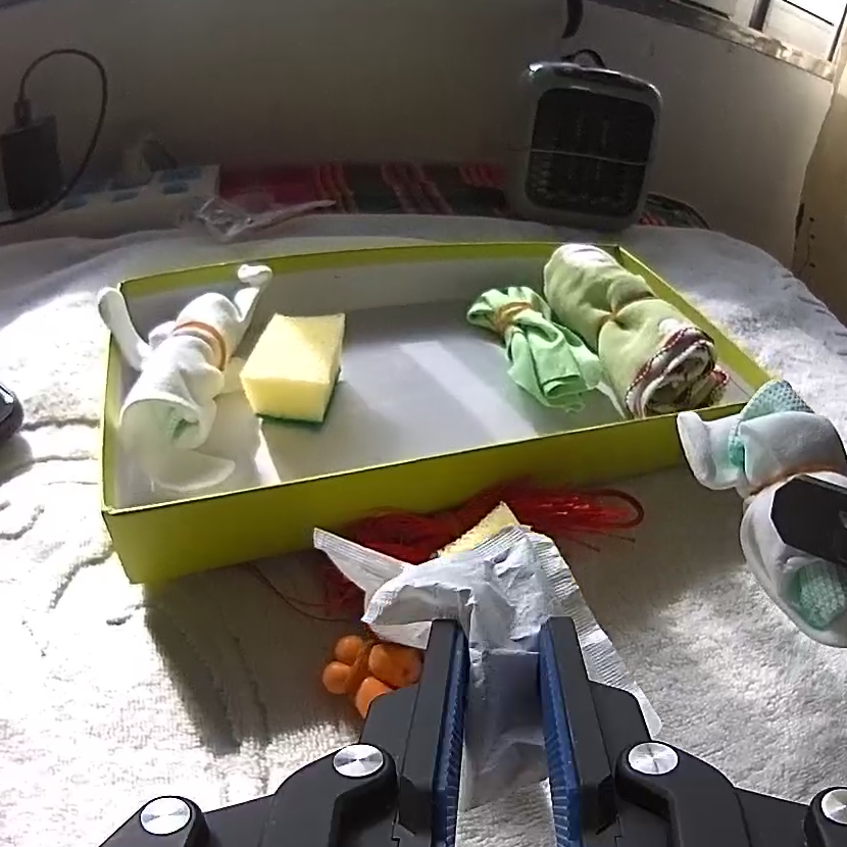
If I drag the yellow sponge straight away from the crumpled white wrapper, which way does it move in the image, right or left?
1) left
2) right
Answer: 1
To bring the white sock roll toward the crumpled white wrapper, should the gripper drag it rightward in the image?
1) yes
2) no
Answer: 1
